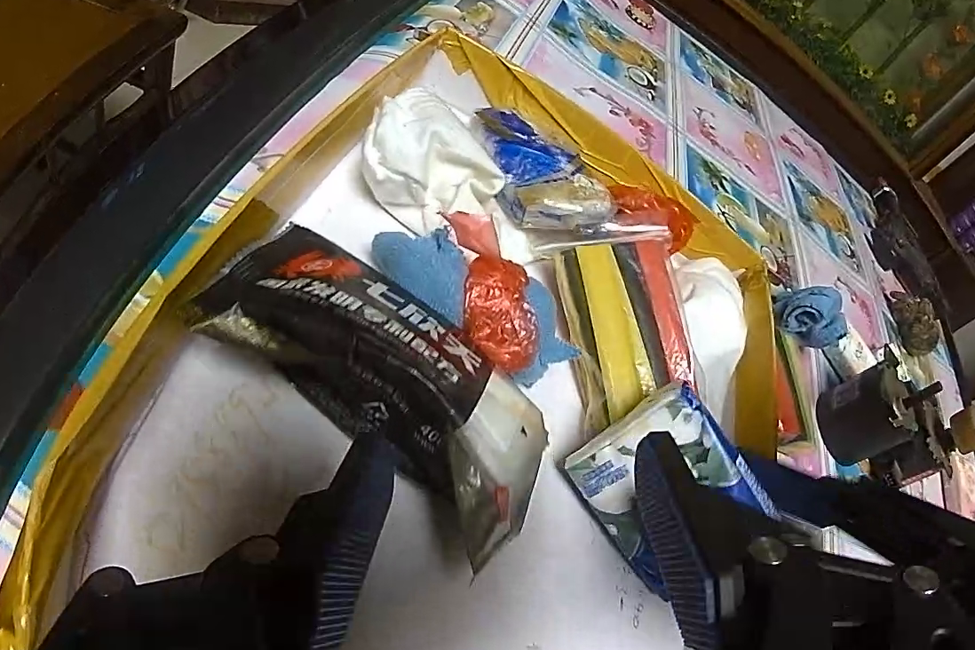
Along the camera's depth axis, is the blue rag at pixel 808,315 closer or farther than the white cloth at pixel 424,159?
Farther
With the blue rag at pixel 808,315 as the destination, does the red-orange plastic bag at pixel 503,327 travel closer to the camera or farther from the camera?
Farther
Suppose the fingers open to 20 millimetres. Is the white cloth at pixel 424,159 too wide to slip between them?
Yep
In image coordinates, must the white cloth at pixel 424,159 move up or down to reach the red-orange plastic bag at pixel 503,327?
Down
